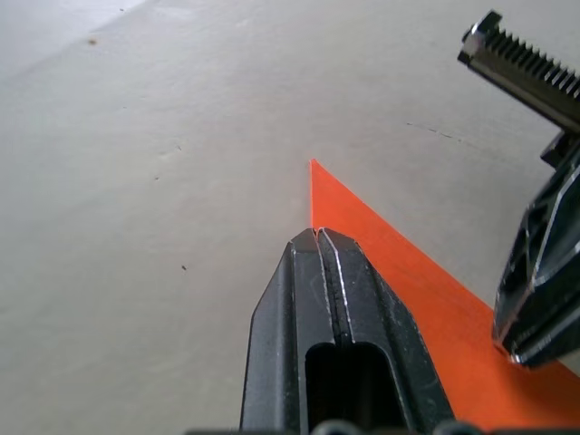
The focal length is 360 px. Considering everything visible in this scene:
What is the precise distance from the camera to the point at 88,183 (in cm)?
12.3

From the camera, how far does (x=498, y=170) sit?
0.15 metres

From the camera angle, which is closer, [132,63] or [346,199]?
[346,199]

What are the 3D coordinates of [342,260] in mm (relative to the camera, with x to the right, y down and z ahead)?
(11, 9, 72)

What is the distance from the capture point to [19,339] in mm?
93

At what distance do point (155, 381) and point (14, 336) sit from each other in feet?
0.13

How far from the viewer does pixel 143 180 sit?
0.13 meters

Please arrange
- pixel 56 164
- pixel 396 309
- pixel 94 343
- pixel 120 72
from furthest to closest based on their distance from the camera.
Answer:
pixel 120 72, pixel 56 164, pixel 94 343, pixel 396 309

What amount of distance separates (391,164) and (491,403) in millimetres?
89

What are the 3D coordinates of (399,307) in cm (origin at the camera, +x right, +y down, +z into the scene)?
(2.1, 1.7, 6.7)

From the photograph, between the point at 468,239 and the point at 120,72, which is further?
the point at 120,72

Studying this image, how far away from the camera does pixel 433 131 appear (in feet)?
0.52

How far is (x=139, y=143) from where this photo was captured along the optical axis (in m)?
0.14

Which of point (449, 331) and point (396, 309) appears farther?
point (449, 331)

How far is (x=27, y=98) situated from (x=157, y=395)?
0.13m

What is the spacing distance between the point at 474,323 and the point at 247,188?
0.08 meters

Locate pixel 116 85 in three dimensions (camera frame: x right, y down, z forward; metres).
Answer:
(-0.074, -0.056, 0.152)

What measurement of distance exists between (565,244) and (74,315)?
128 millimetres

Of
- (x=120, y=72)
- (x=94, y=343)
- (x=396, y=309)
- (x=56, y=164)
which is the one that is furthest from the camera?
(x=120, y=72)

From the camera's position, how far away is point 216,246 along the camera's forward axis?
115 mm

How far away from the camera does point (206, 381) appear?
9.3 centimetres

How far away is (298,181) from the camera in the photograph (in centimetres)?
13.4

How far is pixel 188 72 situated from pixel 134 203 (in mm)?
74
